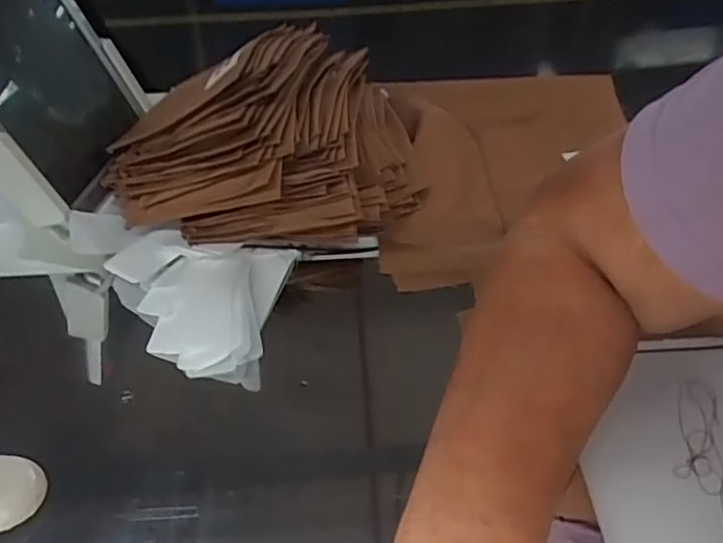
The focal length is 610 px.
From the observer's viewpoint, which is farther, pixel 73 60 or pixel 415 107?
pixel 415 107

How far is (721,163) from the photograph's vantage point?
0.820ft

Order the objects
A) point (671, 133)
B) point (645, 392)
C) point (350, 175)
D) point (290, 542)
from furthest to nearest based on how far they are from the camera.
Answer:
1. point (290, 542)
2. point (350, 175)
3. point (645, 392)
4. point (671, 133)

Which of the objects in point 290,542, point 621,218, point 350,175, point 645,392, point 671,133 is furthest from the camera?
point 290,542

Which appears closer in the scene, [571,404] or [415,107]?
[571,404]

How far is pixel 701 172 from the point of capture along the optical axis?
0.842ft

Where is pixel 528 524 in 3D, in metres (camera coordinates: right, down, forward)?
(0.080, 0.121, 0.292)

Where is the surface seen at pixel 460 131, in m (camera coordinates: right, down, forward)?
(0.105, -0.148, 0.648)

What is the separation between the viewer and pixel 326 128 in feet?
1.600

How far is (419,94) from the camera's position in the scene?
673mm

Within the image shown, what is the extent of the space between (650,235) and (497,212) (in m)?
0.290

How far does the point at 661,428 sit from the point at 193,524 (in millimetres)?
310

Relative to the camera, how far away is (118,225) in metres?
0.503

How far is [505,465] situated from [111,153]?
407 millimetres

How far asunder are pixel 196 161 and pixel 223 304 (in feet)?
0.387

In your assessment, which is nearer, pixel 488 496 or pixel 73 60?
pixel 488 496

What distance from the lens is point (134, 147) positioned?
1.687 feet

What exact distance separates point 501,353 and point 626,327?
7.0 cm

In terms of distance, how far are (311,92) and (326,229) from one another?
0.375 ft

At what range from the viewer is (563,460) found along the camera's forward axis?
307 millimetres

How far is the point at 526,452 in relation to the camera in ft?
1.001

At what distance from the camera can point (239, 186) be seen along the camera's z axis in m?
0.465

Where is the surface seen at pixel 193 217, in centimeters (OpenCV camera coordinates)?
(-13.3, -4.3, 48.3)
